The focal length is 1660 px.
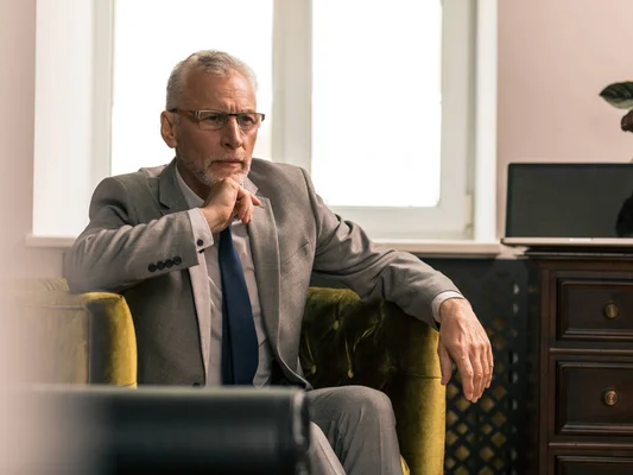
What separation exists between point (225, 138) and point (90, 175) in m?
1.88

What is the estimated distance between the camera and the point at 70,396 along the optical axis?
0.34 m

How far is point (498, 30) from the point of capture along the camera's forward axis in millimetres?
4913

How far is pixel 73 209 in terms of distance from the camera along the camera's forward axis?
4.77 metres

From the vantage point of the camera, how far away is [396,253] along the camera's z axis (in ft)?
11.7

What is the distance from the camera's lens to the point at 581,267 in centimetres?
395

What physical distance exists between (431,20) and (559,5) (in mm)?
520

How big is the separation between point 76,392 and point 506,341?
4.57 metres

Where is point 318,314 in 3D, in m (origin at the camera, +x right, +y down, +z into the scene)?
(0.01, 0.17, 3.61)

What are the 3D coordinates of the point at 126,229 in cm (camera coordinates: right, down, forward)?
(-36, -1, 316)

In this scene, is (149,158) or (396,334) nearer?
(396,334)

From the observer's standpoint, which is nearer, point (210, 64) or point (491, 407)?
point (210, 64)

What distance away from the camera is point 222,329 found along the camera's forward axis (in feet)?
10.9

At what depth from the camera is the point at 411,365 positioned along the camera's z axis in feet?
10.5

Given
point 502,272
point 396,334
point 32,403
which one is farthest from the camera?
point 502,272

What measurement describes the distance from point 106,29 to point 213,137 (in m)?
1.96

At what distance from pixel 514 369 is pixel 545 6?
3.54ft

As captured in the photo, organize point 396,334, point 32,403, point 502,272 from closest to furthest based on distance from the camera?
point 32,403, point 396,334, point 502,272

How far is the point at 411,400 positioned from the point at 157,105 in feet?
8.02

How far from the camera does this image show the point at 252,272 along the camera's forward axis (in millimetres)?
3436

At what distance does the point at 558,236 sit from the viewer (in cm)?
434

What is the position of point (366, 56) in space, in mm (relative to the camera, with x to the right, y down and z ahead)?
(160, -581, 5340)
